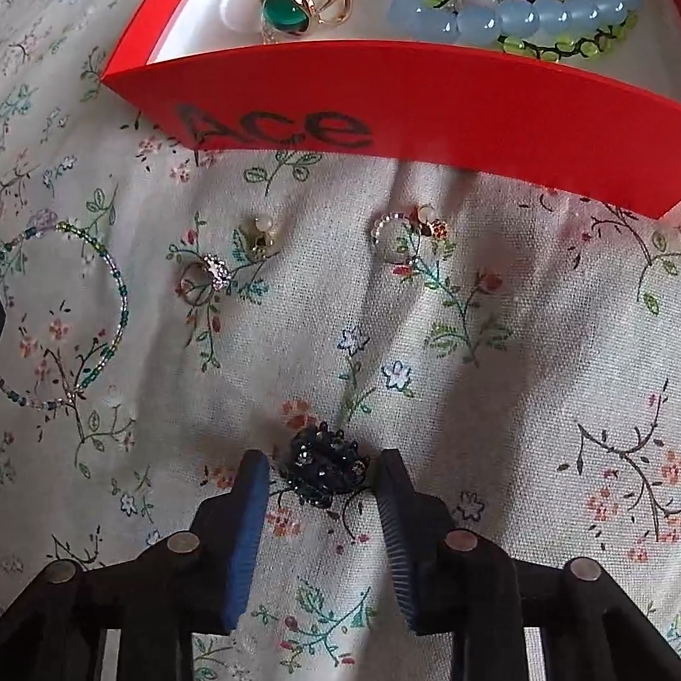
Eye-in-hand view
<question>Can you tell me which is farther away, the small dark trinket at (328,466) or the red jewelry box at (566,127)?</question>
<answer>The small dark trinket is the more distant one.</answer>
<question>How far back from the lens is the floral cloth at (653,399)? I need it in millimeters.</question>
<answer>It's 98 millimeters away.</answer>
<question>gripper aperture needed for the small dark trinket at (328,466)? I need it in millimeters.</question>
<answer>That'd be about 25 millimeters.</answer>
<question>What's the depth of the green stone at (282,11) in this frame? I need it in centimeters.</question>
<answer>Maybe 8.9 centimeters.</answer>
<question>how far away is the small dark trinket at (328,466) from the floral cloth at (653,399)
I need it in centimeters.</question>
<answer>Approximately 10.3 centimeters.</answer>
